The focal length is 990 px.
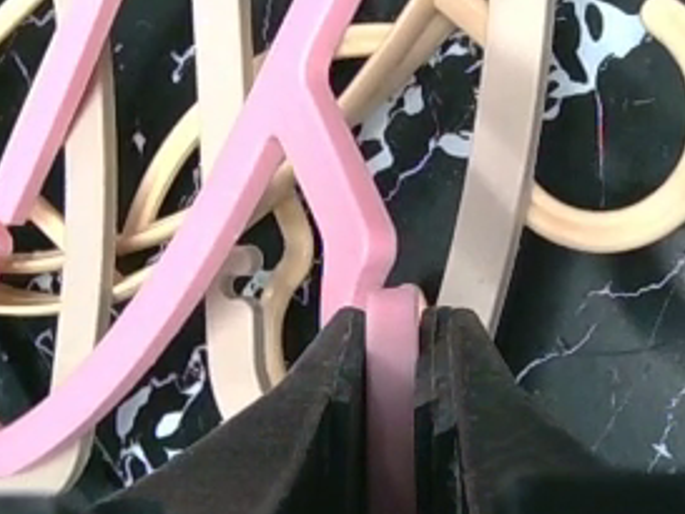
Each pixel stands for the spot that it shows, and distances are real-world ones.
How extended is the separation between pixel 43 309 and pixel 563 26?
19.6 cm

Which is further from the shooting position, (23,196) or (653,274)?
(23,196)

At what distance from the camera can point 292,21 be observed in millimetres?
202

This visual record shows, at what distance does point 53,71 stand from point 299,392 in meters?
0.223

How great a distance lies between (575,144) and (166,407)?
17.9cm

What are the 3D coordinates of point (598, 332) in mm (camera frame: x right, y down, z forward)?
(69, 20, 262)

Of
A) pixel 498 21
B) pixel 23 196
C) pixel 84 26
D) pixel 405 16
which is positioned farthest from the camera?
pixel 23 196

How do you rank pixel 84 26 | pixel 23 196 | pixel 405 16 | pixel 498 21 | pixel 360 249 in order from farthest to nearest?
pixel 23 196 > pixel 84 26 > pixel 405 16 > pixel 498 21 > pixel 360 249

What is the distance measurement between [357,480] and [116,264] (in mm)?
239

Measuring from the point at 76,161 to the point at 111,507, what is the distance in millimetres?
261

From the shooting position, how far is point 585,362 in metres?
0.265

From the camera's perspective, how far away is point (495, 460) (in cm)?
8.5

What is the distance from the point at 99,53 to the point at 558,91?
135 mm

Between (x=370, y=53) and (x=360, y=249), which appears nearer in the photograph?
(x=360, y=249)

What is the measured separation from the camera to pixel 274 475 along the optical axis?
3.33 inches

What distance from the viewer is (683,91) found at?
0.241 metres

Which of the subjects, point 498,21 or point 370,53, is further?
point 370,53

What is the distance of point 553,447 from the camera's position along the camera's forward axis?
0.088 metres

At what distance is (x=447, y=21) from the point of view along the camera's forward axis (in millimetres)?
265

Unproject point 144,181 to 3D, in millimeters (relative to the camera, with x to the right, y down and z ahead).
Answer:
(-66, -26, 341)

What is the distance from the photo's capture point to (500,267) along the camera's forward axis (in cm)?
24.5

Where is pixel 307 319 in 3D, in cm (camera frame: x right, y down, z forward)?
(-1.0, 2.0, 31.7)

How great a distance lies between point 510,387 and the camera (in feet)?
0.346
